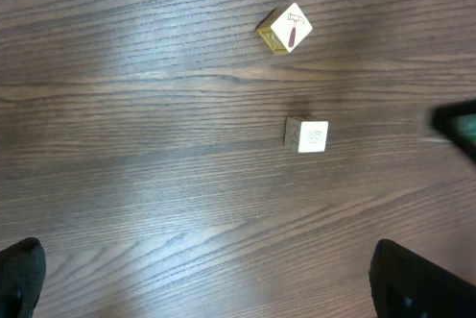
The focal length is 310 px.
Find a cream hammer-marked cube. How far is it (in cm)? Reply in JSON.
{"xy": [304, 130], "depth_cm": 29.7}
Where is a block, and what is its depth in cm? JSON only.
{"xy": [285, 26], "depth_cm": 26.5}
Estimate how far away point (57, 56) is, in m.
0.252
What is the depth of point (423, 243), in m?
0.430
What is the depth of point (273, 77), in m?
0.306
